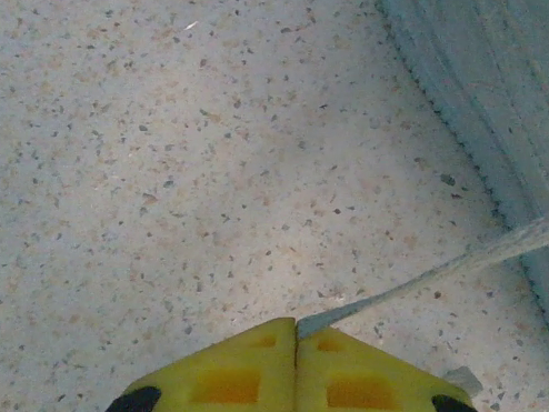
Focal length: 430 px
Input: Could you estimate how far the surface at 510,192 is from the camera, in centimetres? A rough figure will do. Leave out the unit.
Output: 14
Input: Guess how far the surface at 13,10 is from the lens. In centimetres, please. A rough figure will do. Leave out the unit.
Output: 19
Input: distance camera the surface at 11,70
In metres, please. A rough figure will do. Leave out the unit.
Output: 0.19
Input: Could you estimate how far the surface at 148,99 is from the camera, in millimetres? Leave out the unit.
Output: 178
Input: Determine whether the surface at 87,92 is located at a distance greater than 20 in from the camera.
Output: No.
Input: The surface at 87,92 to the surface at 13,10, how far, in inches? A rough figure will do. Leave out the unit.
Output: 2
